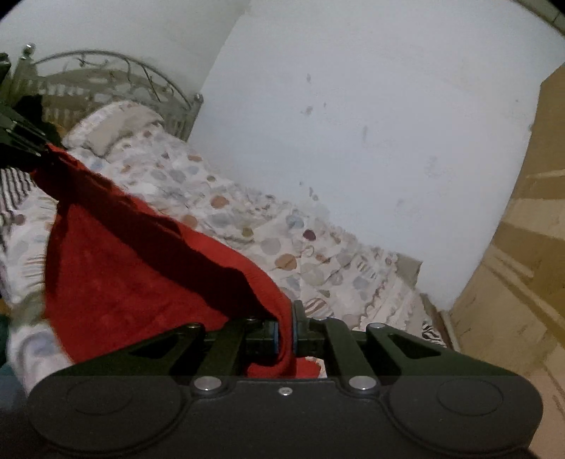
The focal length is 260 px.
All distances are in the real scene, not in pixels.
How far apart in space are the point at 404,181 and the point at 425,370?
1.54 meters

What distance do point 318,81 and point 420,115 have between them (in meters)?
0.69

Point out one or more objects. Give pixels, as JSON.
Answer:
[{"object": "red garment", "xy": [141, 268]}]

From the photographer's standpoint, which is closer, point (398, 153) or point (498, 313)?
point (498, 313)

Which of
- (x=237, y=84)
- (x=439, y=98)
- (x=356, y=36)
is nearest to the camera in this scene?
(x=439, y=98)

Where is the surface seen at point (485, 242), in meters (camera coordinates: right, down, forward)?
(1.177, -0.006, 1.237)

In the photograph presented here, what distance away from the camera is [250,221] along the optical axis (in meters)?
0.80

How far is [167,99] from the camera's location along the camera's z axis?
160.2 centimetres

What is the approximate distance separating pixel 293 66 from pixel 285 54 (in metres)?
0.14

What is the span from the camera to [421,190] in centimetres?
136.9

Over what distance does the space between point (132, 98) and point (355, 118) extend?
1475mm

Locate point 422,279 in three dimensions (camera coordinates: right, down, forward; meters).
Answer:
(0.816, 0.216, 1.433)

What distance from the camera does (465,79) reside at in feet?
3.64

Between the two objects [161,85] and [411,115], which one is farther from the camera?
[161,85]

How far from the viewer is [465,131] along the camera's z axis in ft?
3.90

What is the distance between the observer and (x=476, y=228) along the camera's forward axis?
4.112 feet

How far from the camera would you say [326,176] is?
1.59m

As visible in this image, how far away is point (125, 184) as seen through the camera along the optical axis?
2.374 feet
